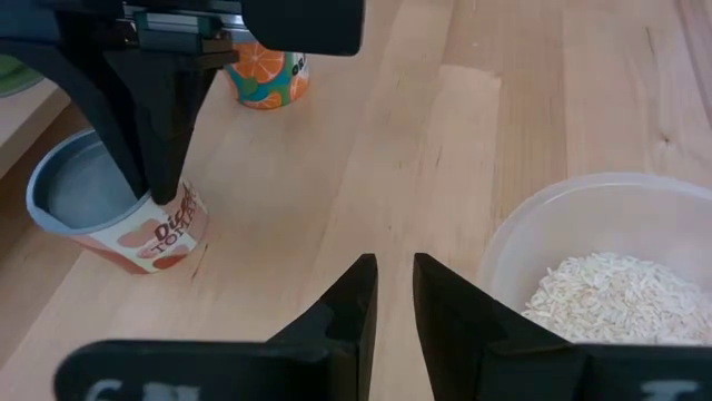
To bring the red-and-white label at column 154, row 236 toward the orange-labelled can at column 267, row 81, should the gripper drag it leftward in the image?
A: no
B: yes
A
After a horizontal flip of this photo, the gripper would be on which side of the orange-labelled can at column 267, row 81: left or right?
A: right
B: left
B
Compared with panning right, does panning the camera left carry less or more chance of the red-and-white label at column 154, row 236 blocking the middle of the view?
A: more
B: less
A
